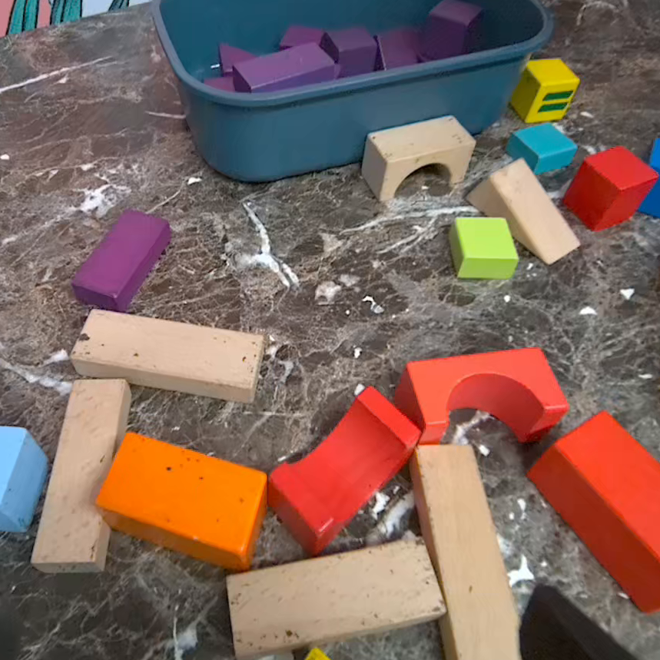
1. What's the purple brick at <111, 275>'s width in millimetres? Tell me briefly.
32 mm or so.
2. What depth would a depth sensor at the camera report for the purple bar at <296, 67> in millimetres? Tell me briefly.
332 mm, roughly.
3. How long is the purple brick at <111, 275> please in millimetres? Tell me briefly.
61 mm or so.
